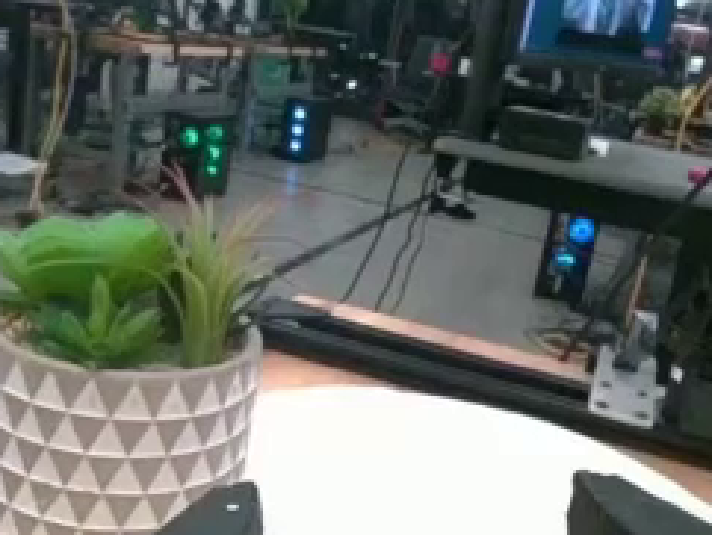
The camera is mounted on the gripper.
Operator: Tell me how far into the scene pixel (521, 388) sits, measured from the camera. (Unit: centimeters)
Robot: Looks like 78.2 cm.
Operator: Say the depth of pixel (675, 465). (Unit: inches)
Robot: Approximately 28.2 in.
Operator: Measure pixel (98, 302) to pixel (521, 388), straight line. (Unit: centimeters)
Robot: Around 46.0 cm, point to point.
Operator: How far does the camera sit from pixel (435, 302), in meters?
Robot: 3.380 m.
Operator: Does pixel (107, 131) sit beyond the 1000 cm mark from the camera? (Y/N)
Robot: N
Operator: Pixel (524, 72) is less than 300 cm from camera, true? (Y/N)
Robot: Y
